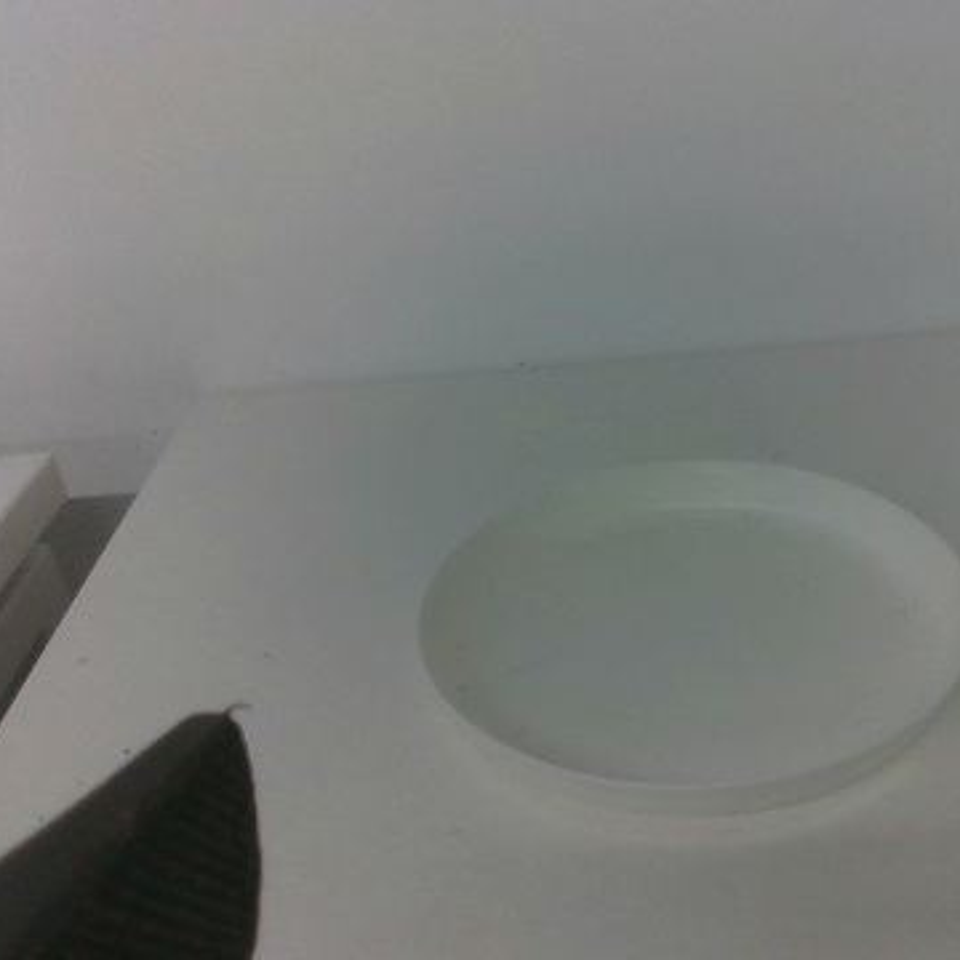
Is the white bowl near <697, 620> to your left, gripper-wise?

No.

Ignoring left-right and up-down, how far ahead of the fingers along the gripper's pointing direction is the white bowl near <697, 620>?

Along where the gripper points, the separation between its tips and the white bowl near <697, 620> is 0.269 meters.

